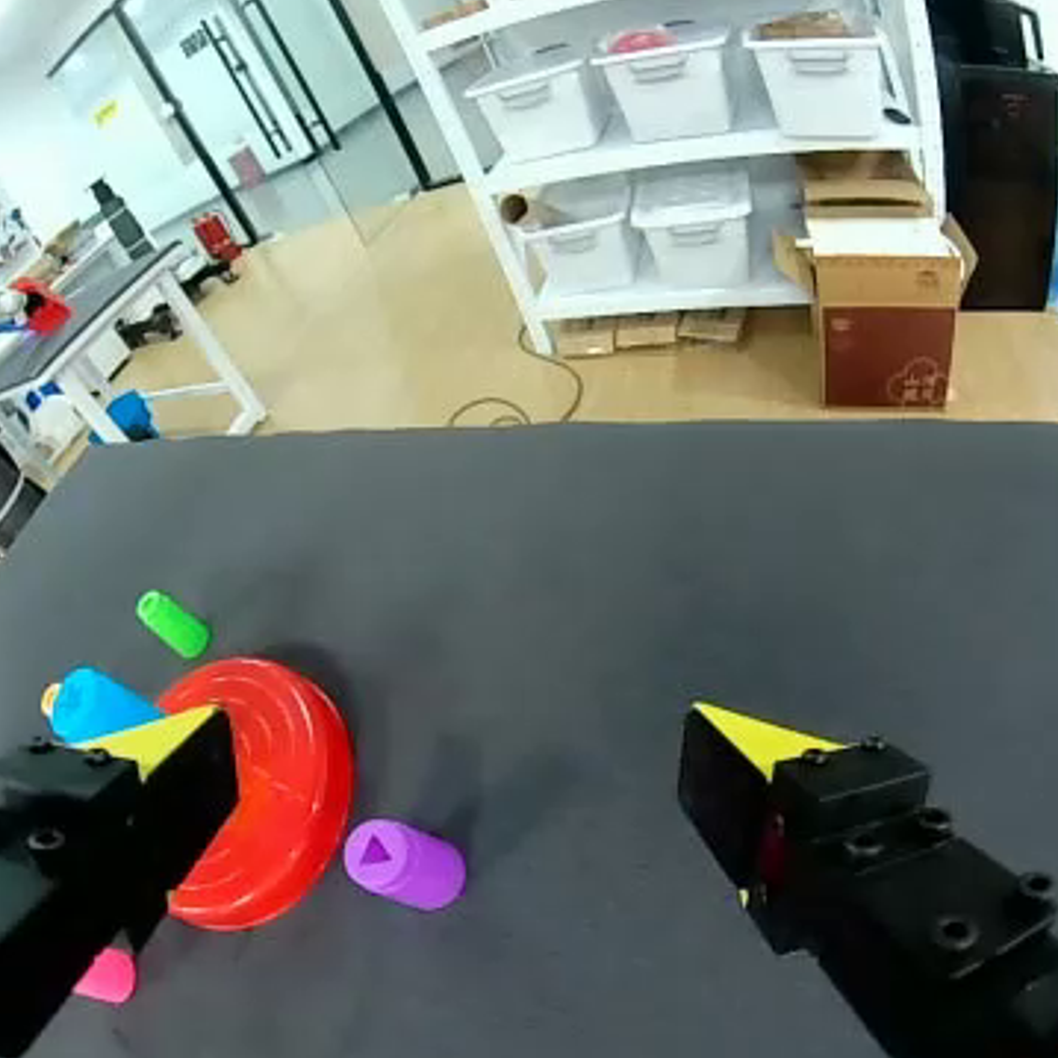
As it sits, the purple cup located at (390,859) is 5.3 cm tall.
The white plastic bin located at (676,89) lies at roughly 107.2 cm from the camera.
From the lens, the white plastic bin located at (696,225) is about 132.3 cm away.
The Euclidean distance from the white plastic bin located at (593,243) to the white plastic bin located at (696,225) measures 28.9 cm.
